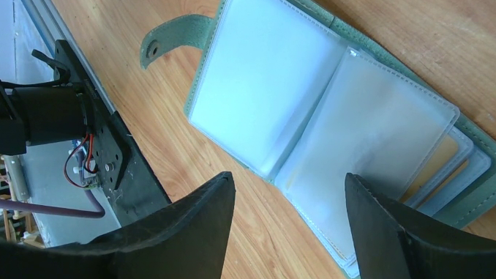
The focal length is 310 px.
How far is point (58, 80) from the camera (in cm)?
38.3
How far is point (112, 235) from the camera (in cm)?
7.7
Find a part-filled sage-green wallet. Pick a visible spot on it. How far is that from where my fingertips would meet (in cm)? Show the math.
Where the fingertips would meet: at (281, 181), depth ≈ 14.9 cm
Part-filled sage-green wallet: at (309, 129), depth ≈ 15.3 cm
Forward = object depth - fingertip depth = 15.3 - 14.9 = 0.4 cm
Right of the fingertips ≈ 1.3 cm
Down from the fingertips ≈ -2.4 cm
Total distance = sqrt(forward^2 + right^2 + down^2) = sqrt(0.4^2 + 1.3^2 + (-2.4)^2) = 2.8 cm
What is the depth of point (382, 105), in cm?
12.8
